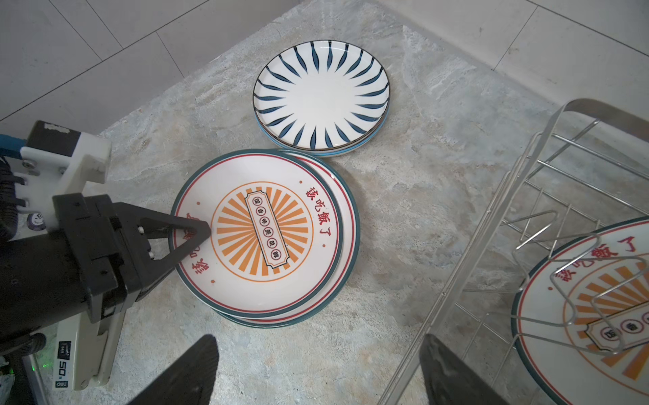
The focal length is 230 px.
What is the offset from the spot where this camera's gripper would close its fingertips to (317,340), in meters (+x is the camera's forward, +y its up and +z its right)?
(0.155, -0.075, 0.007)

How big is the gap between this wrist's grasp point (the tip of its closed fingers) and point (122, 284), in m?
0.150

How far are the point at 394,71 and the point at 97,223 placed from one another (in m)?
0.431

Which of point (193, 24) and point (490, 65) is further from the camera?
point (193, 24)

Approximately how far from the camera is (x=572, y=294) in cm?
21.3

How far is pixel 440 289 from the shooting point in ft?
0.852

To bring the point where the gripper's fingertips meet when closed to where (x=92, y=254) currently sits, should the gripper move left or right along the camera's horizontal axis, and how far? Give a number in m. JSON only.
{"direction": "left", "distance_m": 0.141}

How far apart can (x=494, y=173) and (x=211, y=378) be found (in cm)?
37.5

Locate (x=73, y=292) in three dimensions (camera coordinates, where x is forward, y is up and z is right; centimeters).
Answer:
(14.7, -4.4, -15.5)

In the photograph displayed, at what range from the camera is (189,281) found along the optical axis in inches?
9.32

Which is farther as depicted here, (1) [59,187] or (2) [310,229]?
(2) [310,229]

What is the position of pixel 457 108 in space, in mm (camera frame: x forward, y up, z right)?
(346, 156, 221)

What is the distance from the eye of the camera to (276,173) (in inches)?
11.07

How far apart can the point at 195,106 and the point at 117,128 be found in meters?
0.130

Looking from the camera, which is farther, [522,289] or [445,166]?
[445,166]

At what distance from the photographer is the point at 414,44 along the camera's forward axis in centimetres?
39.9

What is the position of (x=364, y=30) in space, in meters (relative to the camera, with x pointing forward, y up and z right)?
(0.421, 0.326, 0.096)

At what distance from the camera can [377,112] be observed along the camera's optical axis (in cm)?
32.5

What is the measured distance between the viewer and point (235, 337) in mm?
255

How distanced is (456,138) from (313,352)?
1.081ft

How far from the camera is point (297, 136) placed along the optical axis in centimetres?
32.3

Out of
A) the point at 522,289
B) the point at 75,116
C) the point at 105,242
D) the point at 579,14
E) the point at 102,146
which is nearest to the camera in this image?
the point at 105,242

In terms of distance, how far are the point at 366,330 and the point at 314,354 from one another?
0.200ft

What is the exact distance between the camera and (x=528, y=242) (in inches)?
10.61

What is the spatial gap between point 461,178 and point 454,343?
0.630ft

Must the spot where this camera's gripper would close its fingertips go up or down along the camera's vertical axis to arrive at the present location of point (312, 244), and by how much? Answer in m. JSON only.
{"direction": "up", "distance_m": 0.022}

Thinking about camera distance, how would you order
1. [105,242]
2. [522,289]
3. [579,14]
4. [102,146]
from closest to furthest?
[105,242], [102,146], [522,289], [579,14]
